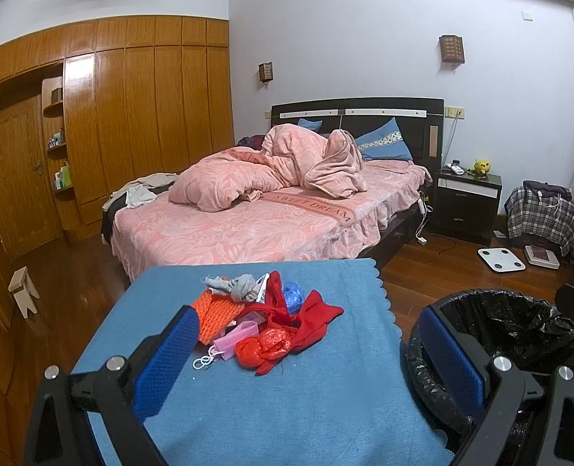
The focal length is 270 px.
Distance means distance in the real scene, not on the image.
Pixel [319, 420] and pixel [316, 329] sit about 15 centimeters from each other.
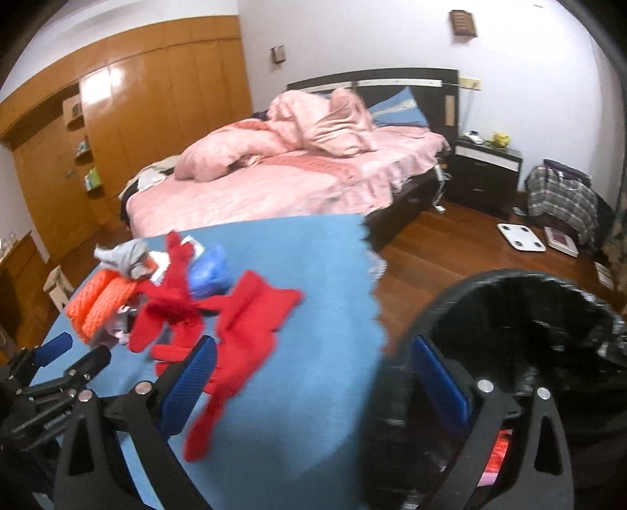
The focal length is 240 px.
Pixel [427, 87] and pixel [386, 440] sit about 215 centimeters from each other.
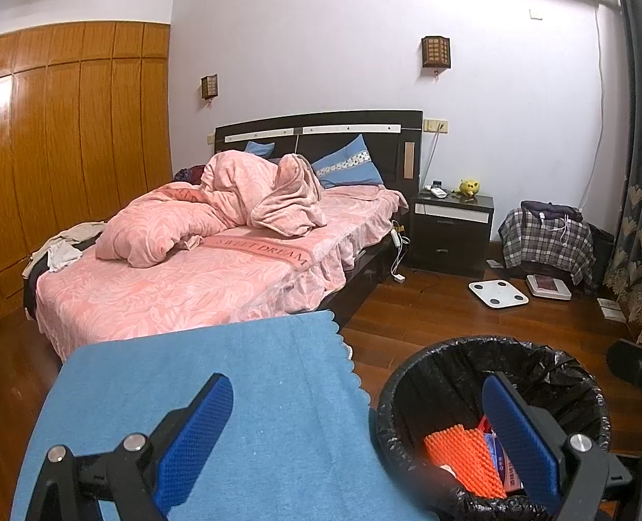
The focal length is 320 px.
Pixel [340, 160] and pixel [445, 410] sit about 195 centimeters from each other.
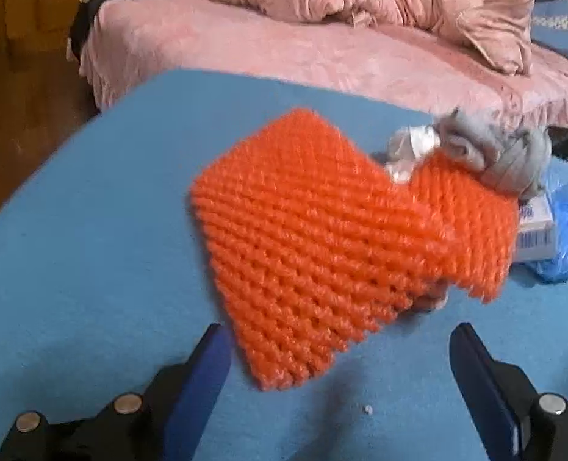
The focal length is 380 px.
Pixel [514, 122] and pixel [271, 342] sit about 93 centimeters from each other.
